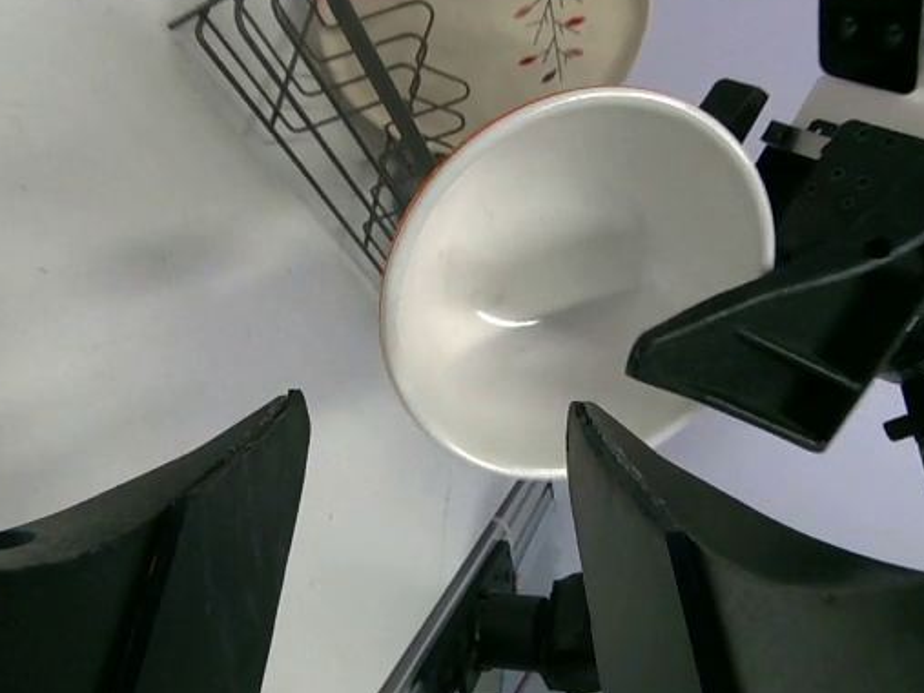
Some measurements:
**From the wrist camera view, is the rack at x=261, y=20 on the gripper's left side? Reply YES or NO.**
YES

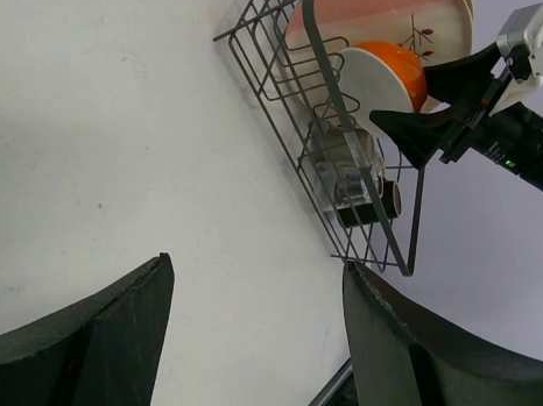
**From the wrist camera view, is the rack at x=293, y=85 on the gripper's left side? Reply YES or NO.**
NO

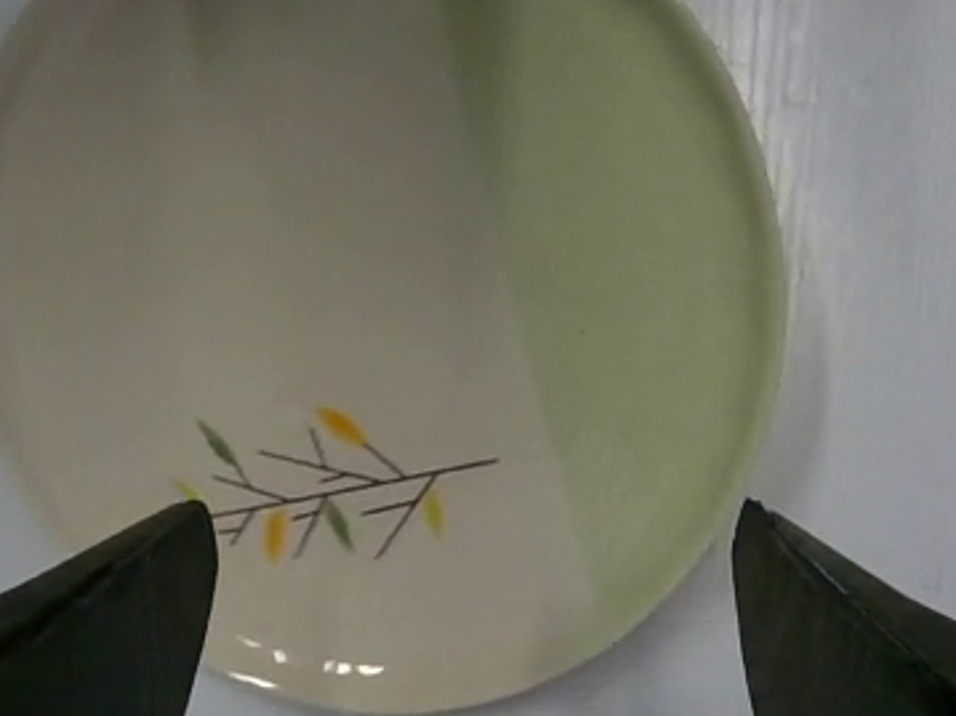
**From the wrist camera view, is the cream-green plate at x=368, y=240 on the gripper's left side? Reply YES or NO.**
YES

